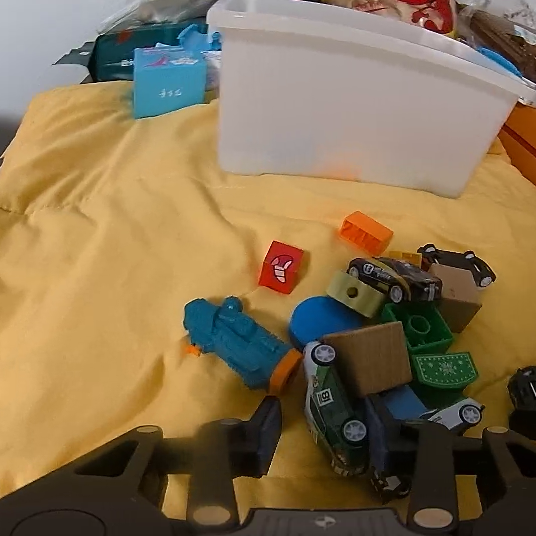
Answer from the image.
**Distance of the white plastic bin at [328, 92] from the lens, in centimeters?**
23.6 centimeters.

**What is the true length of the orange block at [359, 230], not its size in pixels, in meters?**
0.034 meters.

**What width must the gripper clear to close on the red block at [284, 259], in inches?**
0.8 inches.

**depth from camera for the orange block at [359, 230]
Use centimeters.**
24.3 centimeters.

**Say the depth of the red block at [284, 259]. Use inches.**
8.2 inches.

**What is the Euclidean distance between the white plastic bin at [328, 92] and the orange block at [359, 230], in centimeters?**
10.8 centimeters.

